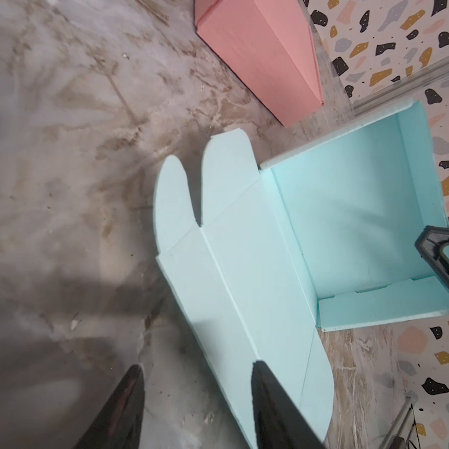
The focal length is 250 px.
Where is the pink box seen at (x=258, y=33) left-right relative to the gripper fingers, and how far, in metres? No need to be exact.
Right by 0.05 m
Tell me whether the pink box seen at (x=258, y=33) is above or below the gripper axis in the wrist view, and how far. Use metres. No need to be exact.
Up by 0.13 m
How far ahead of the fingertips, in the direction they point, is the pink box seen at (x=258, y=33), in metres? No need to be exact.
0.17 m
